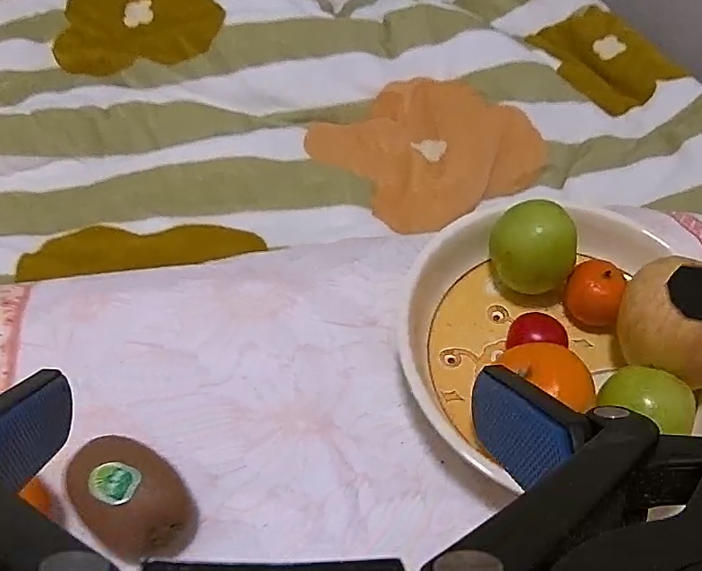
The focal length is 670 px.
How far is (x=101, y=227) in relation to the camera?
26.60 inches

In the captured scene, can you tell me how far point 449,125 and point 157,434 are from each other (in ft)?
1.875

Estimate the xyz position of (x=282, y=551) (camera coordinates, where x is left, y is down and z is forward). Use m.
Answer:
(0.029, 0.123, 0.292)

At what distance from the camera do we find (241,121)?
77.7 cm

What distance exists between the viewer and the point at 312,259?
0.420m

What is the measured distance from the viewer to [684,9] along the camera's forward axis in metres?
1.075

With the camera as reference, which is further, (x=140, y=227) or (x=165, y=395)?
(x=140, y=227)

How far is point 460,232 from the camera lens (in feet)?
1.261

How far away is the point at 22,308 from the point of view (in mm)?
373

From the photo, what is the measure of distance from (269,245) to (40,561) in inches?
23.69

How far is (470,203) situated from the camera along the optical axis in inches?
28.29

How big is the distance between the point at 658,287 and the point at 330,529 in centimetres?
19.9

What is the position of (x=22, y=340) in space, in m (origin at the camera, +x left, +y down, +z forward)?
(0.189, 0.035, 0.356)

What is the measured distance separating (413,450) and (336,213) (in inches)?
15.64

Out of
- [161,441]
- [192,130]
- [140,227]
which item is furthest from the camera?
[192,130]

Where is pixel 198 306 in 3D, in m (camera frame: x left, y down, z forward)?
(0.088, 0.013, 0.382)

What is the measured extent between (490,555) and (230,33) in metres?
0.859

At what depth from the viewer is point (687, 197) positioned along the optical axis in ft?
2.272

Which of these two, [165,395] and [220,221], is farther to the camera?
[220,221]

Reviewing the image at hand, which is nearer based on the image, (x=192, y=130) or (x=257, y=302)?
(x=257, y=302)

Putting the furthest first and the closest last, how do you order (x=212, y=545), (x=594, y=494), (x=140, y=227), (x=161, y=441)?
(x=140, y=227), (x=161, y=441), (x=212, y=545), (x=594, y=494)

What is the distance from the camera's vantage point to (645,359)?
12.47 inches

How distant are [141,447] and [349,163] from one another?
1.657 ft
